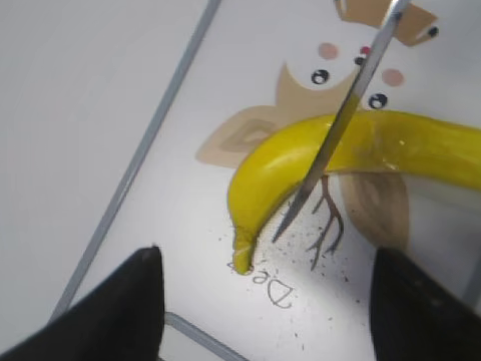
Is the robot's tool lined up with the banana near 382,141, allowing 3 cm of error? No.
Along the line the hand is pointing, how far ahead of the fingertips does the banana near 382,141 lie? Approximately 6.0 in.
